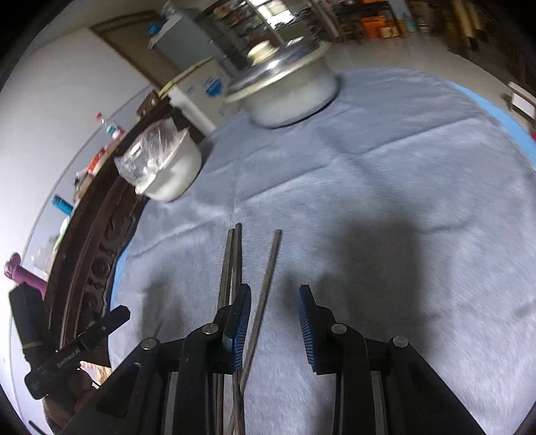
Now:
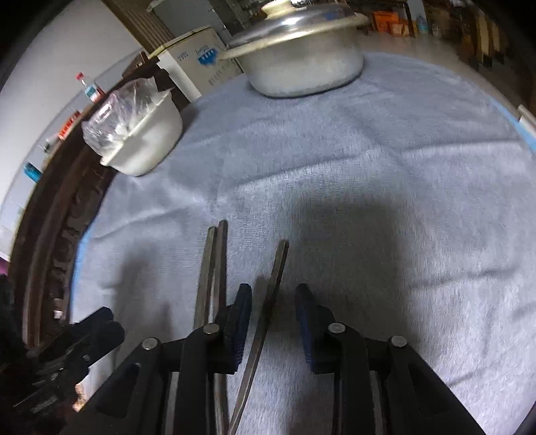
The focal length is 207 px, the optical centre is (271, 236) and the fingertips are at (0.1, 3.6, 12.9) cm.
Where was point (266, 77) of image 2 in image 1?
[261, 114]
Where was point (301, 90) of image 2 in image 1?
[289, 119]
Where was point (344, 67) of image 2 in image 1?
[319, 95]
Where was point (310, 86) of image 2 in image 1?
[296, 115]
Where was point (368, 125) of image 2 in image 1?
[337, 140]
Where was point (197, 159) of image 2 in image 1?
[217, 183]
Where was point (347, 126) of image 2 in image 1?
[322, 143]
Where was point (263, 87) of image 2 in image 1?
[261, 121]
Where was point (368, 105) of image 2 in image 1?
[339, 123]
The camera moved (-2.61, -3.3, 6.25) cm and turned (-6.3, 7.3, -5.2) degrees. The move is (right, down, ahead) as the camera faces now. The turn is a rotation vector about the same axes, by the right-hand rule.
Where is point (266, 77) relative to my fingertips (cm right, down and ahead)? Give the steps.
Match in image 1: (261, 114)
Lens distortion: too large to triangulate
Depth ≈ 20.9 cm
Right of the camera ≈ -0.7 cm
Down from the camera ≈ -20.6 cm
From the fingertips = (right, down, depth) - fingertips = (-0.7, -20.6, 20.9) - (0.1, 3.6, 12.9) = (-0.8, -24.2, 8.0) cm
If I closed now, would that point be between the fingertips? no
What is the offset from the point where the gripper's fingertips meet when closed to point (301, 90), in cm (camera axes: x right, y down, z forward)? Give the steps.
Match in image 1: (289, 119)
Lens distortion: large, but it mostly cancels out here
With the camera's turn undone = (289, 119) rotated by (6.3, -7.3, 5.2) degrees = (275, 89)
Shift in x = 275 - 301 = -26 px
Pixels from centre = 275 - 271 = 4 px
Depth = (focal length · move right - pixels from centre · move ahead) / shift = (207 · (-2.61) - 4 · 6.25) / (-26) = (-540.27 - 25) / (-26) = -565.27 / (-26) = 21.7 cm
Right of the camera ≈ 3.9 cm
Down from the camera ≈ -19.0 cm
From the fingertips = (right, down, depth) - fingertips = (3.9, -19.0, 21.7) - (0.1, 3.6, 12.9) = (3.8, -22.6, 8.8) cm
If I closed now, would that point be between the fingertips? no
